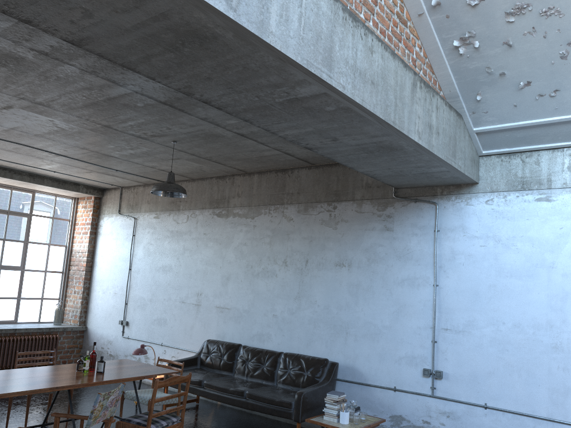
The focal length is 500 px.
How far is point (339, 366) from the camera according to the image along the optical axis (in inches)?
273

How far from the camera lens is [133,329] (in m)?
9.84

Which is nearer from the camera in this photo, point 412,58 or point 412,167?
point 412,58

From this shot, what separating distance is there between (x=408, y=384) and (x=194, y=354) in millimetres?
3990

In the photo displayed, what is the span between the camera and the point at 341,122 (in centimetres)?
423

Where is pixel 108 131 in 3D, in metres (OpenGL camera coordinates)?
(-2.39, 1.10, -6.66)

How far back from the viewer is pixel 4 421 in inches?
256

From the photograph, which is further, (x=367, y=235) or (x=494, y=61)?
(x=367, y=235)

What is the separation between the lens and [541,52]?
4751 mm

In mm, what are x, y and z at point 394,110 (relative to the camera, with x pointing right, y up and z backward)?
(936, 890, -4266)

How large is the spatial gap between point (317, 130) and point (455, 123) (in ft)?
6.33

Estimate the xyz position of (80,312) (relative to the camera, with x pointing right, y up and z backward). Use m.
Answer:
(-4.46, -2.15, -10.79)

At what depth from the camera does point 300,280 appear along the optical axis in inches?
298

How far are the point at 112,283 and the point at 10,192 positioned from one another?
2870 millimetres

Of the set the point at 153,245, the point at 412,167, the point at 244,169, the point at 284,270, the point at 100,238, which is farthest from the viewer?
the point at 100,238

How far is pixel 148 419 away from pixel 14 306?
276 inches

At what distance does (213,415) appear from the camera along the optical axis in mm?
7458

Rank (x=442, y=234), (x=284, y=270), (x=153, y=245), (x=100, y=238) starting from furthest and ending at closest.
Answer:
(x=100, y=238)
(x=153, y=245)
(x=284, y=270)
(x=442, y=234)

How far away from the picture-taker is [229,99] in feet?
12.7

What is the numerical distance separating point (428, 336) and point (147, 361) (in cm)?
561

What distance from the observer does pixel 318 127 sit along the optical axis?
441cm

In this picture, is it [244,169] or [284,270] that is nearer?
[284,270]

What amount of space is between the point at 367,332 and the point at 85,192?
23.6ft
